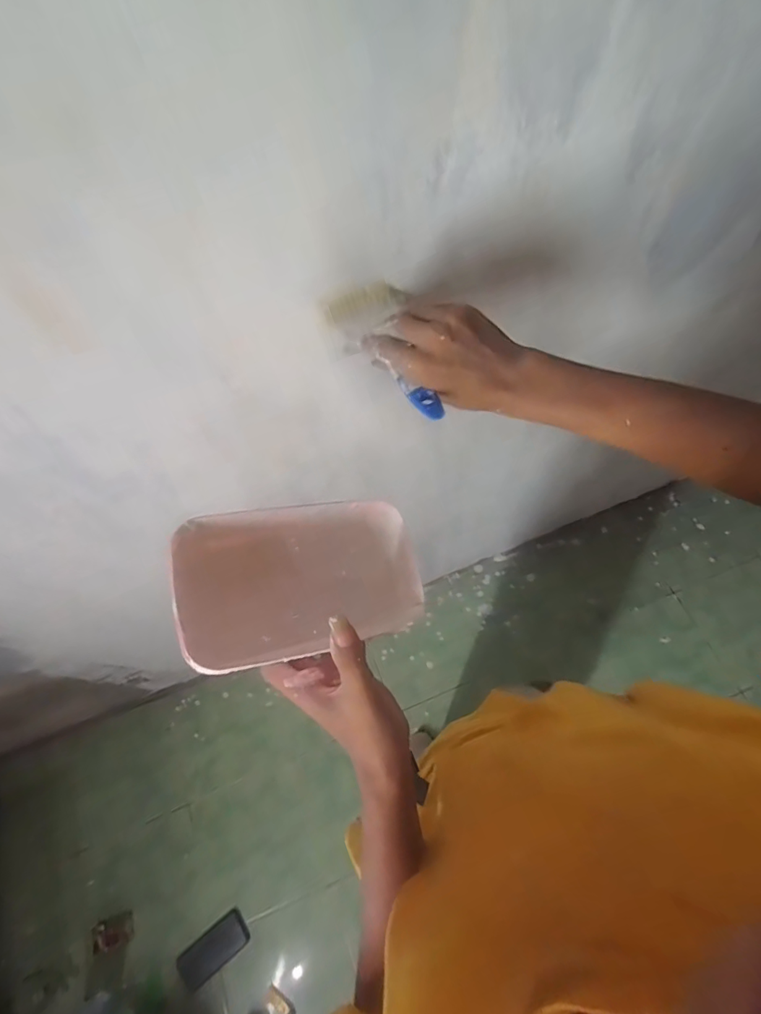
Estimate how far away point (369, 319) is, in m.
0.434
